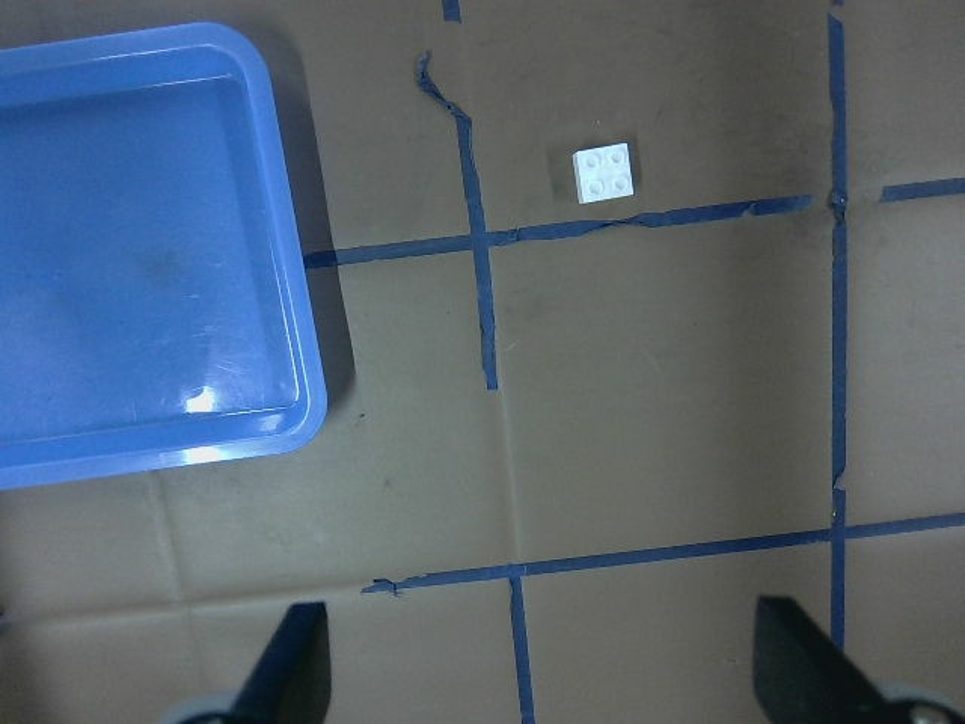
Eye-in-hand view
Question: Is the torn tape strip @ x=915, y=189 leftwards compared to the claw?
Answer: No.

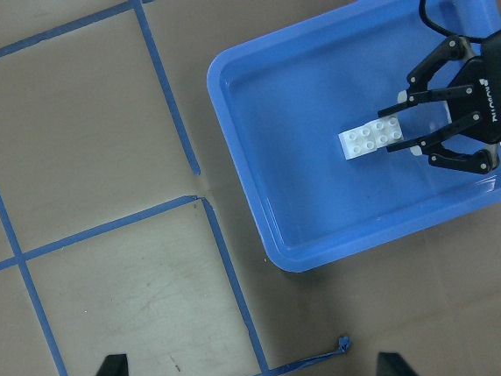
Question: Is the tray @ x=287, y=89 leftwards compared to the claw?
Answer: No.

